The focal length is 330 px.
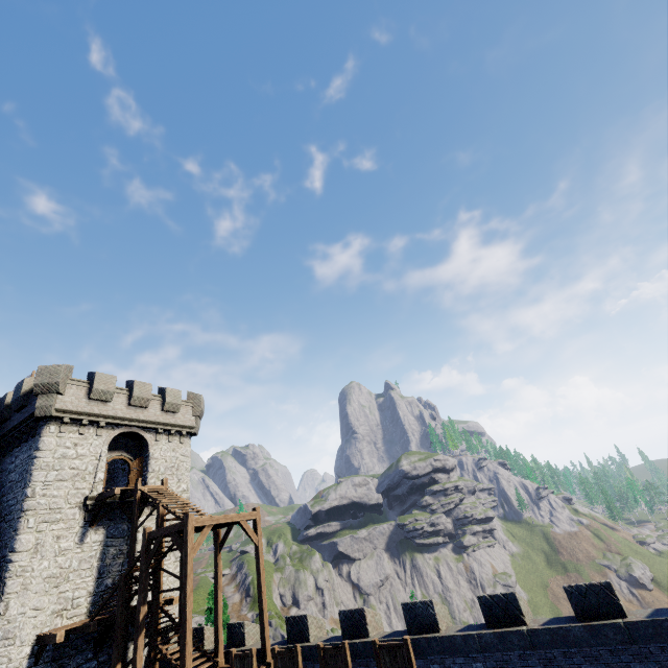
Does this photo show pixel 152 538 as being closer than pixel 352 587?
Yes

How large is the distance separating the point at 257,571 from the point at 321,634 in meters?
3.93

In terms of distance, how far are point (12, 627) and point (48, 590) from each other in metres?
1.68

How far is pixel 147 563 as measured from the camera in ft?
47.6

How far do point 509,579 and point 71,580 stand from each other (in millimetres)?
89928

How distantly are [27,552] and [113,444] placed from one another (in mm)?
7365

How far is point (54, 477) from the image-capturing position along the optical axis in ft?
62.1

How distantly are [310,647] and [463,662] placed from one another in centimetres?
645

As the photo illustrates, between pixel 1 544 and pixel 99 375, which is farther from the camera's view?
pixel 99 375

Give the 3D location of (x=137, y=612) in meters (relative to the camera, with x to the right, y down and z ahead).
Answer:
(-8.10, 11.45, 13.75)

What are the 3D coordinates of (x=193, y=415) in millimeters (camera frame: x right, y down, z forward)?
(-11624, 6784, 27656)

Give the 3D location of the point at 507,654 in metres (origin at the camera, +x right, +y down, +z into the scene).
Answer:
(5.59, 10.32, 10.73)

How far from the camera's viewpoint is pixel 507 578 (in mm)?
76125

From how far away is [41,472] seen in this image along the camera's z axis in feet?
60.9

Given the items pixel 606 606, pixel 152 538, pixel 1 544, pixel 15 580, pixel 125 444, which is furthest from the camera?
pixel 125 444

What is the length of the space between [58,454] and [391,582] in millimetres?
83316

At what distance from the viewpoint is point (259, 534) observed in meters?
16.4

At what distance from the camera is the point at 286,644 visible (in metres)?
15.0

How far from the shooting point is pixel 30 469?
1858 cm

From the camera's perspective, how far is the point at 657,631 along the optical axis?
9.29 m

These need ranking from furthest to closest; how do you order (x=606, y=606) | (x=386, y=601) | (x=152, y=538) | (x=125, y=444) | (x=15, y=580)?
(x=386, y=601) → (x=125, y=444) → (x=15, y=580) → (x=152, y=538) → (x=606, y=606)

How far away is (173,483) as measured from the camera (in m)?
24.4
